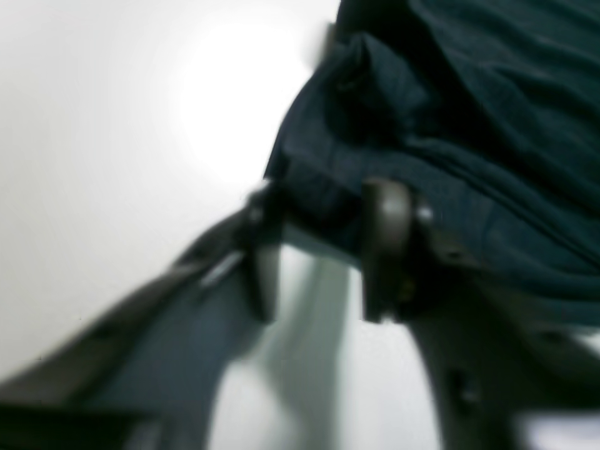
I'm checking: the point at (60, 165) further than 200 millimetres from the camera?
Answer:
No
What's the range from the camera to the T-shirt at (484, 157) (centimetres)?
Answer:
16.9
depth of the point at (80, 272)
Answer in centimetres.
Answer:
9.8
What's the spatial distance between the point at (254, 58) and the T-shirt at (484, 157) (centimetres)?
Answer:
12.2
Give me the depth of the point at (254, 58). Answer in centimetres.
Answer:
13.3
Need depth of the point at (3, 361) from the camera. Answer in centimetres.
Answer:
8.8
